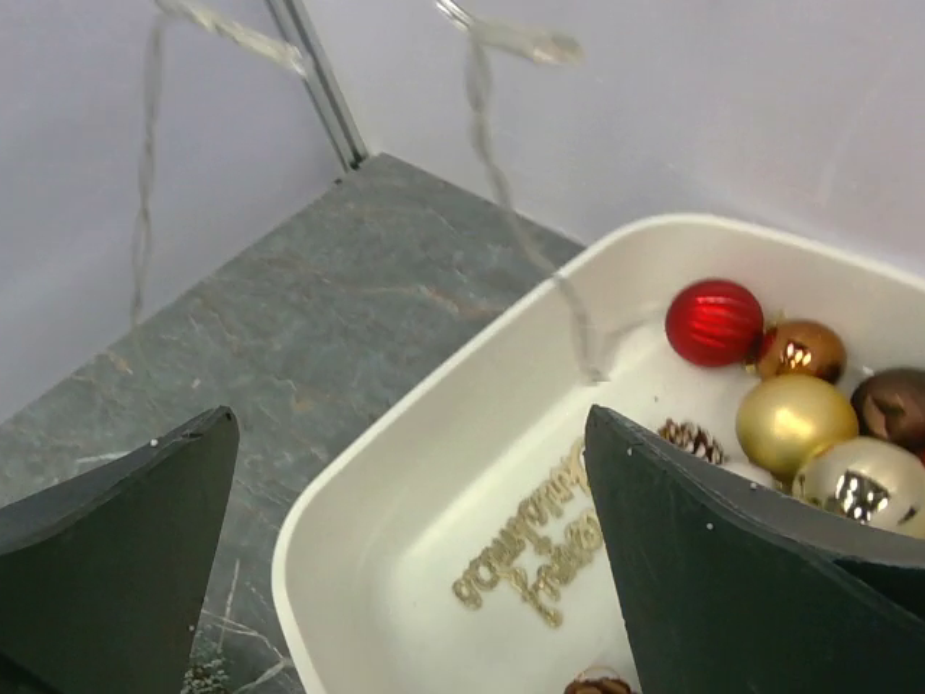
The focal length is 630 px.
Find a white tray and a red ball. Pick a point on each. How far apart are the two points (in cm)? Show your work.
White tray: pixel (411, 502), depth ≈ 39.5 cm
Red ball: pixel (713, 318), depth ≈ 37.9 cm
Difference across the image ≈ 21.7 cm
Depth difference = 39.5 - 37.9 = 1.6 cm
Total distance = √(difference across the image² + depth difference²) = √(21.7² + 1.6²) = 21.8 cm
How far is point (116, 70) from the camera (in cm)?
61.7
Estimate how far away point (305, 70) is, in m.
0.712
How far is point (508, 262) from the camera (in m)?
0.547
